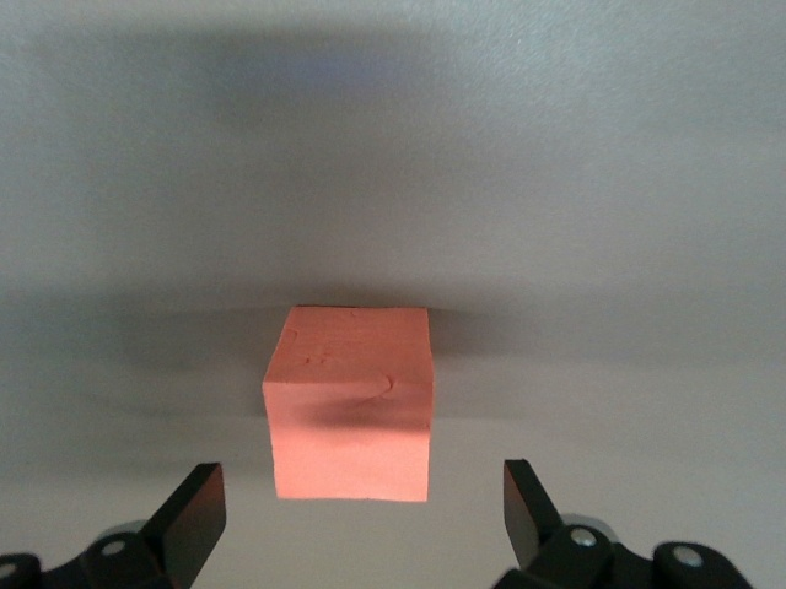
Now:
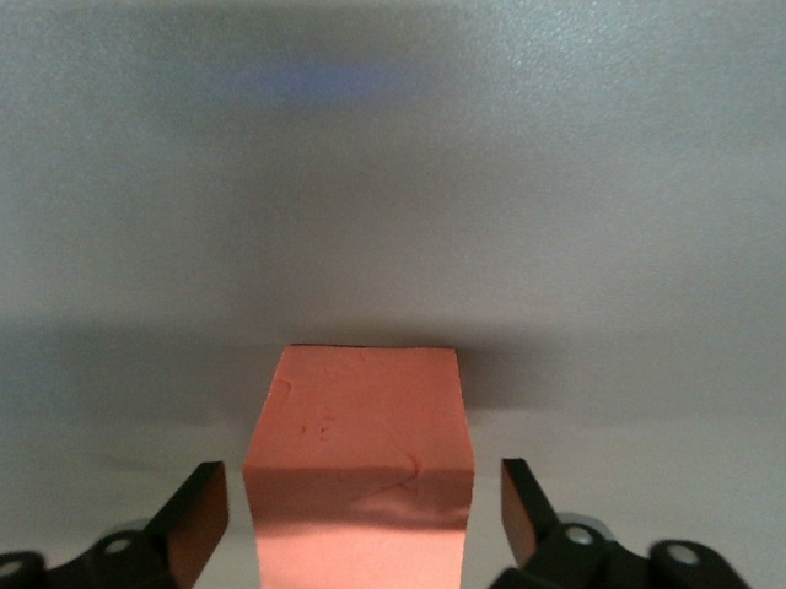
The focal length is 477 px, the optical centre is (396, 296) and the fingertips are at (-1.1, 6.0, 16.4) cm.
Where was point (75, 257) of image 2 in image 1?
[126, 236]
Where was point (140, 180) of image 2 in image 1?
[181, 174]
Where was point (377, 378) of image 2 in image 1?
[364, 328]
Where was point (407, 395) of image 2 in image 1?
[387, 340]
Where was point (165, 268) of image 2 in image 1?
[197, 244]
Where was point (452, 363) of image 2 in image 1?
[424, 318]
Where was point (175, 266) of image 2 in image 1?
[205, 243]
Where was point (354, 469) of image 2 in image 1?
[346, 386]
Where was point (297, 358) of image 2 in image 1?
[302, 315]
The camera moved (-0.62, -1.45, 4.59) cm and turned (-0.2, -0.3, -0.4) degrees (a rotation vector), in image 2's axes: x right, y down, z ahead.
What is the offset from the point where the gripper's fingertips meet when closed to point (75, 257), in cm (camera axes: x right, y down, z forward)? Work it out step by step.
Same point in image 1: (126, 236)
Lens distortion: small
Corrected for the turn = (126, 236) rotated by (0.2, 0.3, 0.4) degrees = (130, 233)
Shift in x = 130 - 75 = 55 px
Pixels from centre = 130 - 396 = -266 px
Depth = (focal length · move right - pixels from centre · move ahead) / shift = (477 · (-0.62) - (-266) · 4.59) / 55 = (-295.74 - (-1220.94)) / 55 = 925.2 / 55 = 16.8 cm
Right of the camera = (x - centre x) · depth / focal length = (75 - 396) · 16.8 / 477 = -11.3 cm
Down from the camera = (y - centre y) · depth / focal length = (257 - 296) · 16.8 / 477 = -1.4 cm
From the fingertips = (right, down, depth) - fingertips = (-11.3, -1.4, 16.8) - (-1.1, 6.0, 16.4) = (-10.2, -7.4, 0.4) cm
Between the fingers? no
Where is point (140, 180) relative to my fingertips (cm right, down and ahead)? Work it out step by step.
Same point in image 1: (181, 174)
Lens distortion: small
Corrected for the turn = (181, 174) rotated by (0.2, 0.3, 0.4) degrees = (185, 171)
Shift in x = 185 - 140 = 45 px
Pixels from centre = 185 - 396 = -211 px
Depth = (focal length · move right - pixels from centre · move ahead) / shift = (477 · (-0.62) - (-211) · 4.59) / 45 = (-295.74 - (-968.49)) / 45 = 672.75 / 45 = 14.9 cm
Right of the camera = (x - centre x) · depth / focal length = (140 - 396) · 14.9 / 477 = -8.0 cm
Down from the camera = (y - centre y) · depth / focal length = (180 - 296) · 14.9 / 477 = -3.6 cm
From the fingertips = (right, down, depth) - fingertips = (-8.0, -3.6, 14.9) - (-1.1, 6.0, 16.4) = (-6.9, -9.6, -1.5) cm
Between the fingers? no
